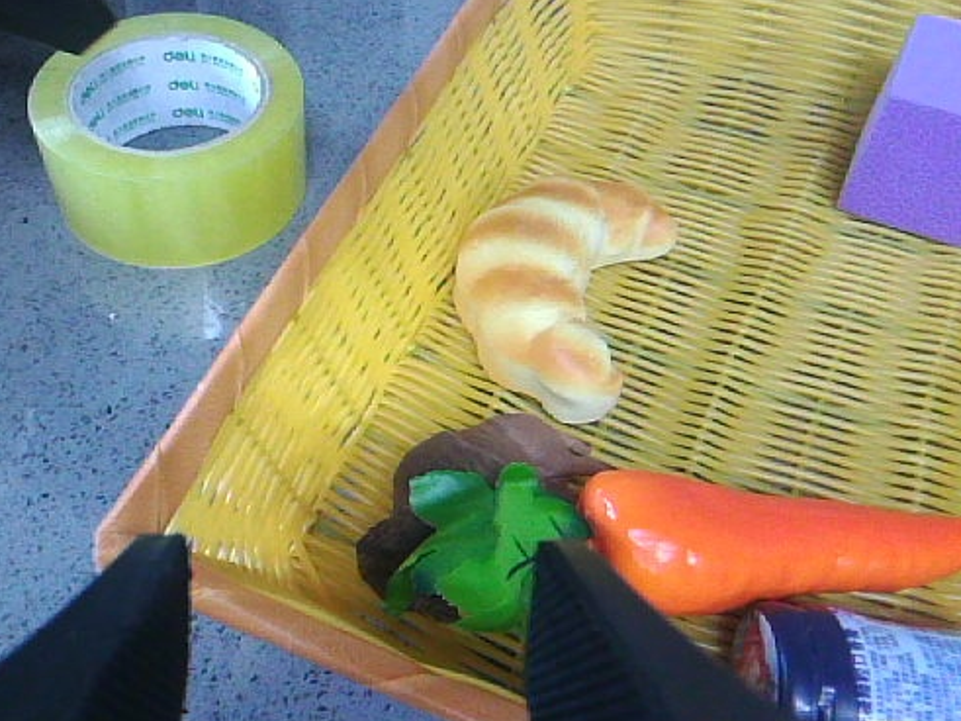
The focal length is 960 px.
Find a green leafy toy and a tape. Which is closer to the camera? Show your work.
Green leafy toy: at (476, 543), depth ~ 24.7 cm
Tape: at (163, 183), depth ~ 36.7 cm
Compare the depths: 24.7 < 36.7
Closer to the camera: green leafy toy
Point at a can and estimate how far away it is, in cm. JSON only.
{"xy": [877, 692], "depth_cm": 23.9}
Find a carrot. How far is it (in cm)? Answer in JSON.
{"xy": [760, 539], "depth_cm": 27.2}
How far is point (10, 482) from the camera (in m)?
0.336
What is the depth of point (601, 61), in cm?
46.1
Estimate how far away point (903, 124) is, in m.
0.371
